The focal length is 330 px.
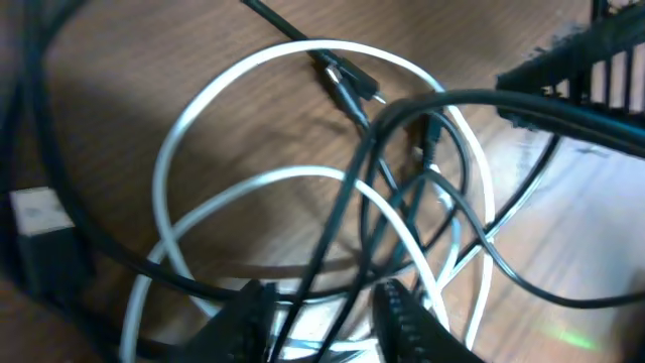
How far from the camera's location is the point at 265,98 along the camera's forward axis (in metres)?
0.13

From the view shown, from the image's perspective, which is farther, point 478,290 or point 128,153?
point 478,290

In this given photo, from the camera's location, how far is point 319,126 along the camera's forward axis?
0.472 feet

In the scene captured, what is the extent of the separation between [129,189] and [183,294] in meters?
0.04

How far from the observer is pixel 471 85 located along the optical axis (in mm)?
194

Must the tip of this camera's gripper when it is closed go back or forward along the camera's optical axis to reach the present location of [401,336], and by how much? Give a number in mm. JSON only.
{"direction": "back", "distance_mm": 23}

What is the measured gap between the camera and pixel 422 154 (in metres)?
0.17

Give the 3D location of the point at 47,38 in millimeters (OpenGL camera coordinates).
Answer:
(-87, 45, -101)

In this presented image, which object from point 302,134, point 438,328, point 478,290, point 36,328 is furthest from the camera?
point 478,290

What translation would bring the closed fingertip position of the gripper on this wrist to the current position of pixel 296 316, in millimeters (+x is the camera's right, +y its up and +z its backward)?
(-10, -17, -28)

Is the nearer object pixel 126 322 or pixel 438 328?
pixel 438 328

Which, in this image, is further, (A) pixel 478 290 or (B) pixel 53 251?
(A) pixel 478 290

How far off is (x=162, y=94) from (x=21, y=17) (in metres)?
0.04

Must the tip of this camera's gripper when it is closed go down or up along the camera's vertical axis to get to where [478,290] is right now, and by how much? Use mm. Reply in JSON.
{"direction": "down", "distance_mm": 27}

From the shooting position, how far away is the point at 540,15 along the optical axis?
0.24 m

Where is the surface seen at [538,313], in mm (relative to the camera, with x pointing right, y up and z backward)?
(136, -83, -205)

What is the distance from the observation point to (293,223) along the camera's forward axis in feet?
0.44

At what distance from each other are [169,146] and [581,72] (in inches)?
5.45

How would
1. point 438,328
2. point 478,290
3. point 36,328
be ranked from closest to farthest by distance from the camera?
point 438,328 → point 36,328 → point 478,290

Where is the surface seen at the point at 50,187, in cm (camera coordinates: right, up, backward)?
(-8.3, -0.1, -9.8)

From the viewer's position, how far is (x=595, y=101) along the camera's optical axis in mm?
107

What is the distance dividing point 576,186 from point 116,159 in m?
0.29

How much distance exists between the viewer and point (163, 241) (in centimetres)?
11.1

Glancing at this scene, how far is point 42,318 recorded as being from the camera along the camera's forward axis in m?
0.10

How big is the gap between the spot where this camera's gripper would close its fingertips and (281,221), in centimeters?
4.4

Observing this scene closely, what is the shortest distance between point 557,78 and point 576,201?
0.582 ft

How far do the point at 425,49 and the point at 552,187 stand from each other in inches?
5.36
